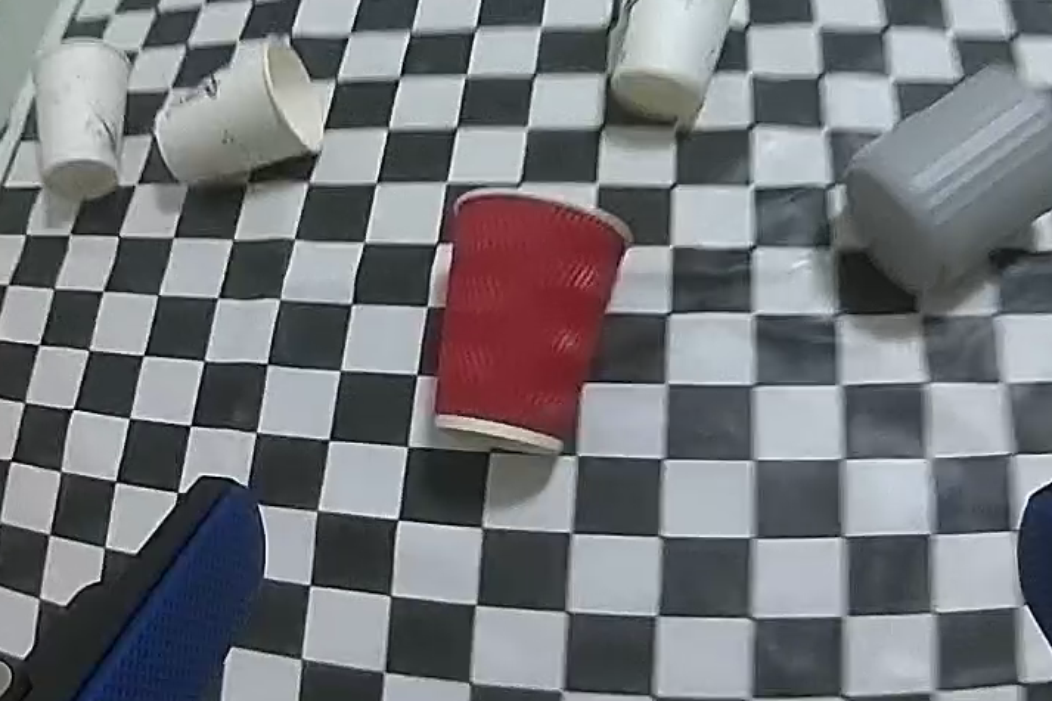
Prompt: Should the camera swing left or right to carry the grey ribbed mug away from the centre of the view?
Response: left

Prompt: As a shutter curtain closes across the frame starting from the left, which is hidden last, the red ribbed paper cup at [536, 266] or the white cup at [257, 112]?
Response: the red ribbed paper cup

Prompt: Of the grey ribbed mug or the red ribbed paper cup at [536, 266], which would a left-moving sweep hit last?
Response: the red ribbed paper cup

